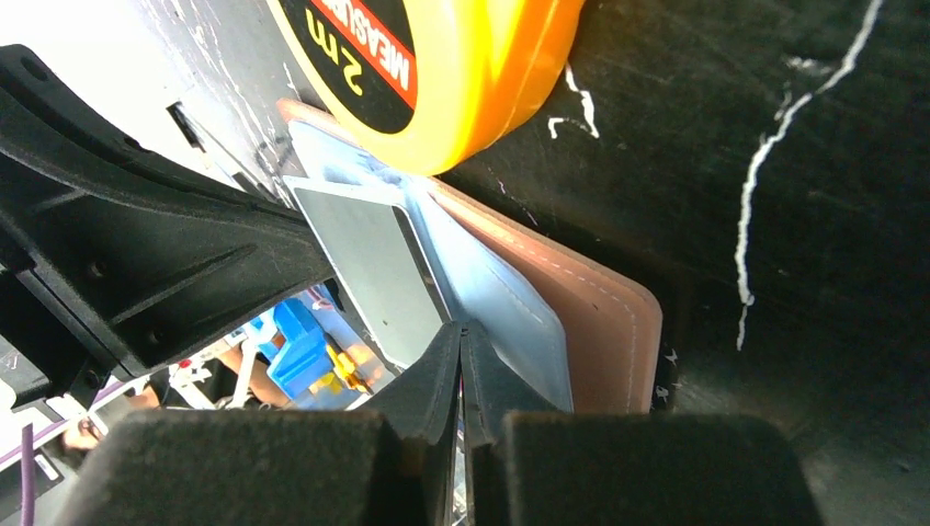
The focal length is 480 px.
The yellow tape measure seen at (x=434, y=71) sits 104 mm from the gripper's fingertips.
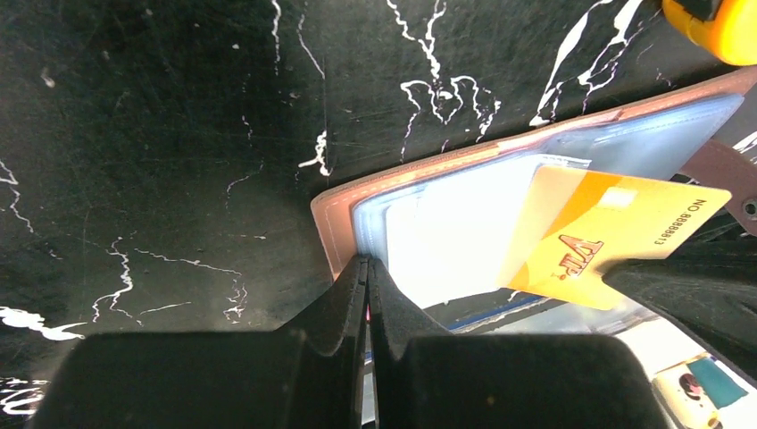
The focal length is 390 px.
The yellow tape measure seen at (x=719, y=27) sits 118 mm from the gripper's fingertips.
